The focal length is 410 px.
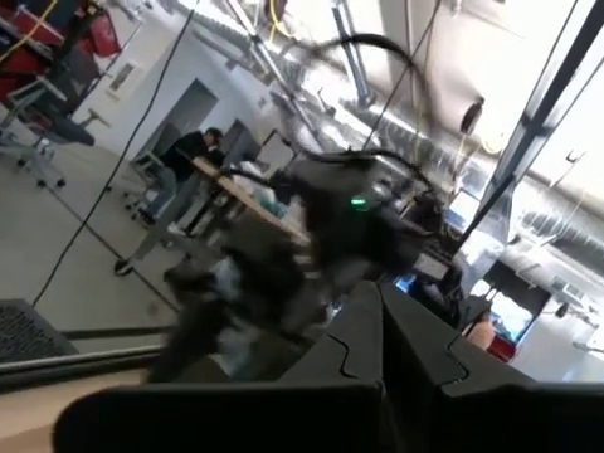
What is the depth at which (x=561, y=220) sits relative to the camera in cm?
319.4

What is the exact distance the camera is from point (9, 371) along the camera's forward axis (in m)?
0.478

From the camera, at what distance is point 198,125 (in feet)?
13.633

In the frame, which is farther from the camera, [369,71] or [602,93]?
[369,71]

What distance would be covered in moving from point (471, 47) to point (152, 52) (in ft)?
9.352

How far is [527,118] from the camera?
1978mm

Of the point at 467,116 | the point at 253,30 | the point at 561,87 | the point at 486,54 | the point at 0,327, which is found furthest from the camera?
the point at 253,30

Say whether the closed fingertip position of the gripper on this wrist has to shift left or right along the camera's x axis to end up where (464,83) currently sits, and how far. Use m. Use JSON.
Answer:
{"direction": "right", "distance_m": 1.226}

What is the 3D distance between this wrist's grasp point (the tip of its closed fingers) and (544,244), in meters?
3.904

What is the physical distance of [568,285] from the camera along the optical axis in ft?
10.878

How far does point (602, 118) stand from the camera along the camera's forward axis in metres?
2.310

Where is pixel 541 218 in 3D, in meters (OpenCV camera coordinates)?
(2.033, -0.070, 3.253)

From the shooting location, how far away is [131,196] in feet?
13.108

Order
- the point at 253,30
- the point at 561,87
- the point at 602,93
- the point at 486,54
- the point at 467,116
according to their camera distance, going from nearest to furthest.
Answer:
the point at 561,87, the point at 602,93, the point at 486,54, the point at 467,116, the point at 253,30

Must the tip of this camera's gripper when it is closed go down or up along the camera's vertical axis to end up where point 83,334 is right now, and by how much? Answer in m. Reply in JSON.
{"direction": "down", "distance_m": 0.480}

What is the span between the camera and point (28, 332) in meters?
0.858

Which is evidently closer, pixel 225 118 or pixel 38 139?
pixel 38 139

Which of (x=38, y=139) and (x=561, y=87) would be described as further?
(x=38, y=139)

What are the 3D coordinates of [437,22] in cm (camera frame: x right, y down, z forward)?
(90.4, -136.6, 263.9)

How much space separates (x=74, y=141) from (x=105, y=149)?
0.948 feet

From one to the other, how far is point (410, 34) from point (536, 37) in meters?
0.939

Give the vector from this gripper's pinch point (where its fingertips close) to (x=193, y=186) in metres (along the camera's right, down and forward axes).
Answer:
(-0.865, -0.331, 3.204)

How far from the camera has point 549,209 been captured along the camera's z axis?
3229 millimetres

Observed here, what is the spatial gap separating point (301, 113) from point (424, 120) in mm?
1251

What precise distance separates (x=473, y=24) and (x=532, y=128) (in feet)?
2.984

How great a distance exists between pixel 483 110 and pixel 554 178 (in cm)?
81.3

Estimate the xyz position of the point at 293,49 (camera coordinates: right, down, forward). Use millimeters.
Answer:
(-69, -1694, 3938)
